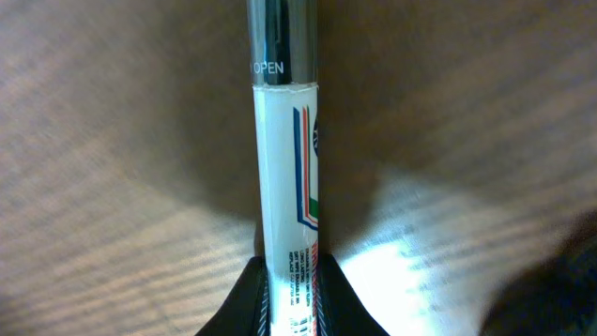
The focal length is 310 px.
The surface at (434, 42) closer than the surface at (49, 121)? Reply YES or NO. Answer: YES
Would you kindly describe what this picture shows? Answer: A slender white object with a dark upper end, coloured stripes and printed text lies over a brown wood-grain surface, with black gripper tips at the bottom edge.
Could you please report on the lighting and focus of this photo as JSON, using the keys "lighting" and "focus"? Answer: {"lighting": "uneven, with a bright glare at the lower part and shadows elsewhere", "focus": "somewhat soft"}
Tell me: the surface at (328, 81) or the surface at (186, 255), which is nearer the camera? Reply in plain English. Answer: That's the surface at (328, 81).
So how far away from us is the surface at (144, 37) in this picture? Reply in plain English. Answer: Its depth is about 3.1 inches.
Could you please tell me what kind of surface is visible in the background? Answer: It is a brown surface with a wood-like grain.
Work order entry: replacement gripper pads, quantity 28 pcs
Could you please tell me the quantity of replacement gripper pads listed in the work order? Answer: The work order lists 28 pcs.
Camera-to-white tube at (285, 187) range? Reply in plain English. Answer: 2.9 inches, roughly.
